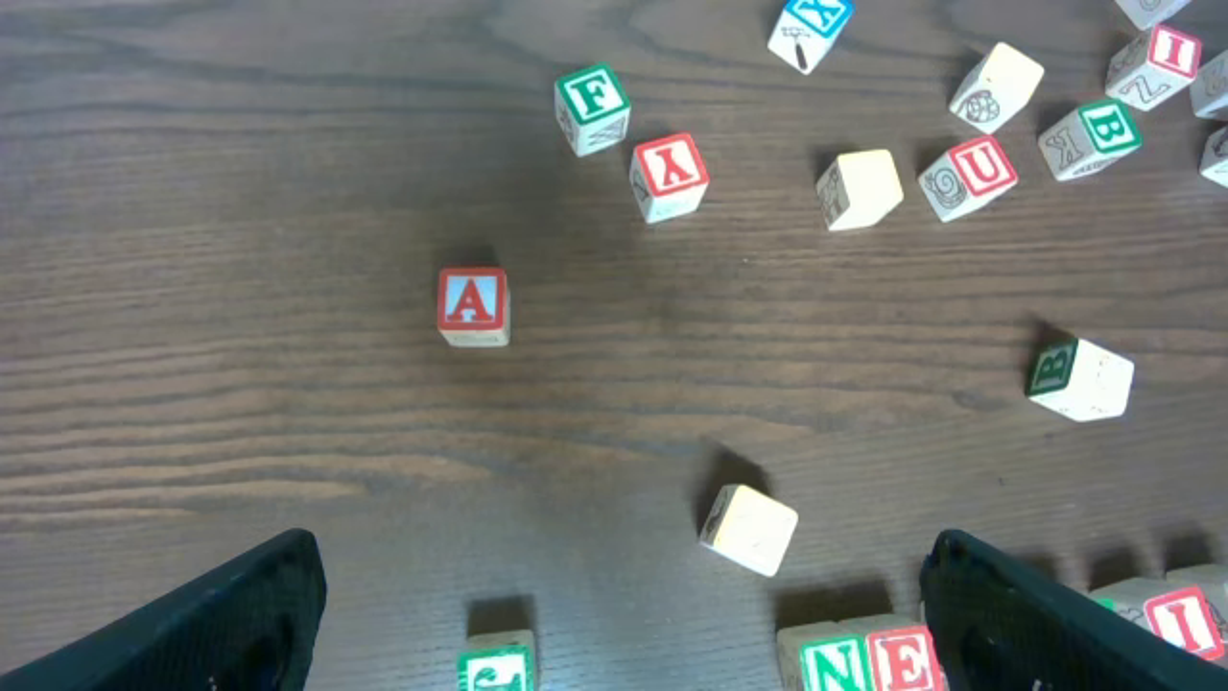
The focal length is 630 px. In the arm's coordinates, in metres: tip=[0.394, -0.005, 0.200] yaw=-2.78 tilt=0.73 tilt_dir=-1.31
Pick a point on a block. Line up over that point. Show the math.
Block: pixel (753, 521)
Where the gripper would land: (572, 535)
Gap right in the image ≈ 0.078 m
Gap up in the image ≈ 0.008 m
Image right, in the arm's axes = (cos(yaw), sin(yaw)) = (cos(-2.78), sin(-2.78)) = (-0.935, -0.354)
Image up, in the arm's axes = (-sin(yaw), cos(yaw)) = (0.354, -0.935)
Move = gap right * image right + gap up * image up = 0.078 * (-0.935, -0.354) + 0.008 * (0.354, -0.935) = (-0.070, -0.035) m
Goal = tip + move = (0.394, -0.005) + (-0.070, -0.035) = (0.324, -0.040) m
Length of the move = sqrt((-0.070)^2 + (-0.035)^2) = 0.078 m
Lined up already (within 0.02 m)? 0.078 >= 0.02, so no
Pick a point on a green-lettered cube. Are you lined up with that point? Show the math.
Green-lettered cube: pixel (1081, 377)
Where the gripper would land: (572, 535)
Gap right in the image ≈ 0.245 m
Gap up in the image ≈ 0.077 m
Image right, in the arm's axes = (cos(yaw), sin(yaw)) = (cos(-2.78), sin(-2.78)) = (-0.935, -0.354)
Image up, in the arm's axes = (-sin(yaw), cos(yaw)) = (0.354, -0.935)
Move = gap right * image right + gap up * image up = 0.245 * (-0.935, -0.354) + 0.077 * (0.354, -0.935) = (-0.202, -0.159) m
Goal = tip + move = (0.394, -0.005) + (-0.202, -0.159) = (0.192, -0.164) m
Length of the move = sqrt((-0.202)^2 + (-0.159)^2) = 0.257 m
Lined up (within 0.02 m)? 0.257 >= 0.02, so no
